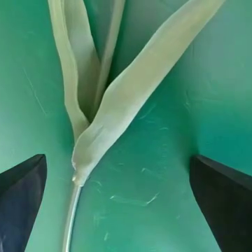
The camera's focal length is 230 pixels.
As the crow flies, the spot at pixel (101, 51) to the stem near (70, 218) is 0.090 m.
The depth of the stem near (70, 218) is 0.123 m.
In this image, the depth of the spot at pixel (101, 51) is roughly 0.096 m.
The scene depth at the spot at pixel (55, 232) is 0.127 m.
From the viewpoint of this photo, the spot at pixel (203, 212) is 0.105 m away.
